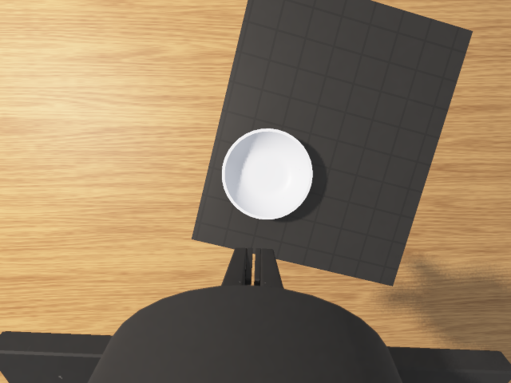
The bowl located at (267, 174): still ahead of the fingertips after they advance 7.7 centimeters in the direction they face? yes
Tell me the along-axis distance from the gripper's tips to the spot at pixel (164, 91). ~22.4 centimeters
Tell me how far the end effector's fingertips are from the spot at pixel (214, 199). ~20.4 centimeters
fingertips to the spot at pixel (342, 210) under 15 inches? yes
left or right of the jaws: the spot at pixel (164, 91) left
